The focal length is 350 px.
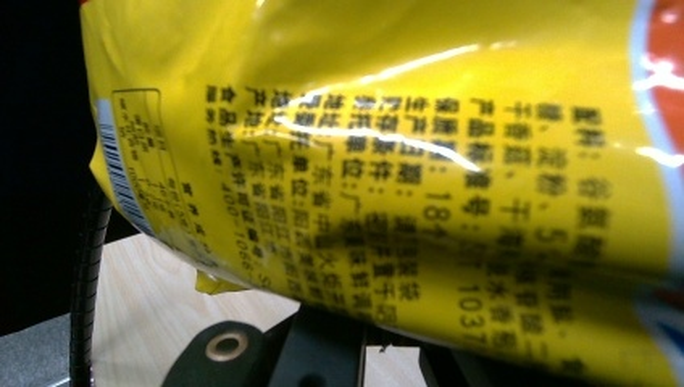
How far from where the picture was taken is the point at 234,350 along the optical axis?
0.065 metres

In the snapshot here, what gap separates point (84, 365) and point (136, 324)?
0.117 feet

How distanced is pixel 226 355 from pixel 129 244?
1.077ft

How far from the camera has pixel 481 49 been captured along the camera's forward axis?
0.164ft

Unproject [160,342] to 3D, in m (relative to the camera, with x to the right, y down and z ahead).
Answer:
(-0.120, 0.099, 0.231)

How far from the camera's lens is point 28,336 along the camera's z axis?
1.054 meters

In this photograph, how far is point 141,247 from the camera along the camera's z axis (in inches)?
12.96

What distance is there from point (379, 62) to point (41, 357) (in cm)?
136.4

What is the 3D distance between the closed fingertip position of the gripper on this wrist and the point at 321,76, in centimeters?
6.4

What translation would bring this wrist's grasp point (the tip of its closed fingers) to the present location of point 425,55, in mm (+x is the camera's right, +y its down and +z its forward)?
(3, -27, -61)

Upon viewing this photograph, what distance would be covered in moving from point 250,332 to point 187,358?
1.1 centimetres

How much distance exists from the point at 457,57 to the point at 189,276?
0.961 ft

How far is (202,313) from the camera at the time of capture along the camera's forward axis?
254 millimetres

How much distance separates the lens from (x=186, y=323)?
0.806 feet

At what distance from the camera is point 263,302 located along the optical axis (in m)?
0.263

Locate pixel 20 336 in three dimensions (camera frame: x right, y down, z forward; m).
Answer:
(-0.971, 0.432, 1.055)

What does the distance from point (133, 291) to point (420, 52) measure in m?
0.302

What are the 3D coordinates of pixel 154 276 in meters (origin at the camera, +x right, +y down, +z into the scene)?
(-0.157, 0.069, 0.291)

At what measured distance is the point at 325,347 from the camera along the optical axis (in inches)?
2.44

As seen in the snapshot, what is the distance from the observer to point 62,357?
0.989 meters
